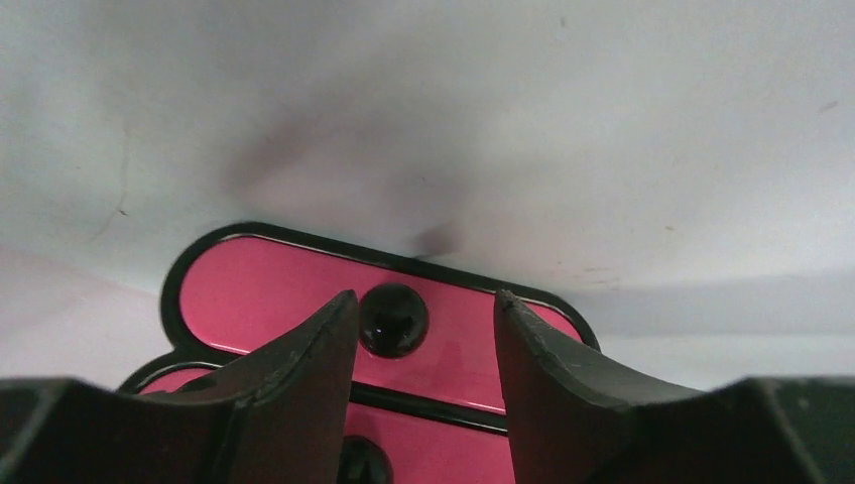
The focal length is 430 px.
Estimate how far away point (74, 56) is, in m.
0.12
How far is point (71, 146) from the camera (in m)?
0.17
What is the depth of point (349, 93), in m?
0.11
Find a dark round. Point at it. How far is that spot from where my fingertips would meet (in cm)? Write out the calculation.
Where the fingertips would meet: at (425, 295), depth: about 14.9 cm
Dark round: at (393, 310), depth: about 17.9 cm
Ahead = object depth - fingertip depth = 17.9 - 14.9 = 3.0 cm
Right of the fingertips: about -1.3 cm
Down from the fingertips: about 1.0 cm
Total distance = sqrt(ahead^2 + right^2 + down^2) = sqrt(3.0^2 + (-1.3)^2 + 1.0^2) = 3.4 cm
